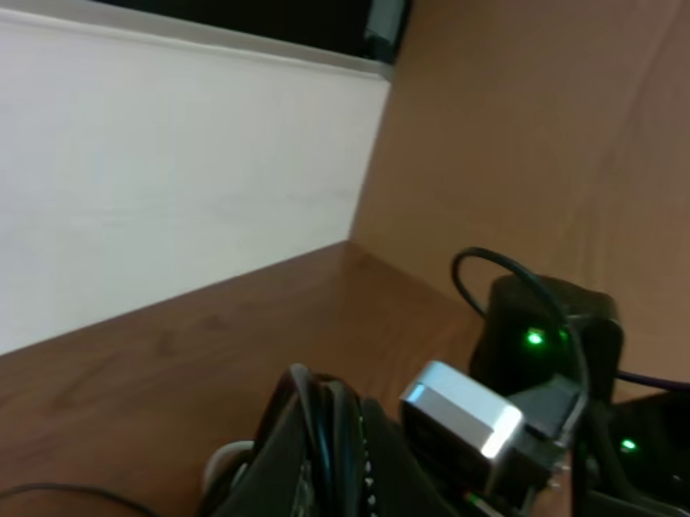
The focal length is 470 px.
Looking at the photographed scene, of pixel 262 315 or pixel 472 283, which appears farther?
pixel 472 283

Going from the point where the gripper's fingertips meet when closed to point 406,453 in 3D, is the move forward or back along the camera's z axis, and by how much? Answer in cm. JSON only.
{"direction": "back", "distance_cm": 2.4}

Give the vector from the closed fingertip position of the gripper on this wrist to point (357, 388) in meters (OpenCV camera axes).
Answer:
(0.019, 0.144, 0.545)

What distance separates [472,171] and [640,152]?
0.872 feet

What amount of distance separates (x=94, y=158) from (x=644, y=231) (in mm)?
787

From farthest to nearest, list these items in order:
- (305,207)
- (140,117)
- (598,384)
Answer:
(305,207), (140,117), (598,384)

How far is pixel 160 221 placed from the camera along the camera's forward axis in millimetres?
617

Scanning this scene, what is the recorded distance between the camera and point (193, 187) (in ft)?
2.091

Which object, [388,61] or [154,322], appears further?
[388,61]

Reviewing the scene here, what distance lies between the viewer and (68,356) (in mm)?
541

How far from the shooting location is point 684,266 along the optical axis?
0.722 metres

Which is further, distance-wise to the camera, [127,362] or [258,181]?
[258,181]

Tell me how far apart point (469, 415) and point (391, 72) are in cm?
86.2

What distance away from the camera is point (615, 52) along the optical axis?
71.1 centimetres

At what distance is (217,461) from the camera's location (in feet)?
1.560

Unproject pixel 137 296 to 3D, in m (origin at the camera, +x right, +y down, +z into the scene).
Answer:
(-0.289, 0.053, 0.642)

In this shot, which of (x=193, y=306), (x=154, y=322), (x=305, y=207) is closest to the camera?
(x=154, y=322)

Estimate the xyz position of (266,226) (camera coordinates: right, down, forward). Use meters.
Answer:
(-0.136, -0.056, 0.811)

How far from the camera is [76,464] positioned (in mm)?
430

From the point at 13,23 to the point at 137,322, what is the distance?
0.374 meters

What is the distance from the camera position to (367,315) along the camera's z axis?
2.689 feet

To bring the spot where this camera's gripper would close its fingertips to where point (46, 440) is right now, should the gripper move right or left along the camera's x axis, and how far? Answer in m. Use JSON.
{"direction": "left", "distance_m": 0.287}

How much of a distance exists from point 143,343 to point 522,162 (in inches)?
26.54

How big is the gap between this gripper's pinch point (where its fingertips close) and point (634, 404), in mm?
268

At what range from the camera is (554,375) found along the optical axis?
23.8 cm

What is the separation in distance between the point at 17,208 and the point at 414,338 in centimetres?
58.9

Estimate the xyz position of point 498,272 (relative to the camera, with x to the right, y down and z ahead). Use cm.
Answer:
(28.8, 2.6, 88.7)
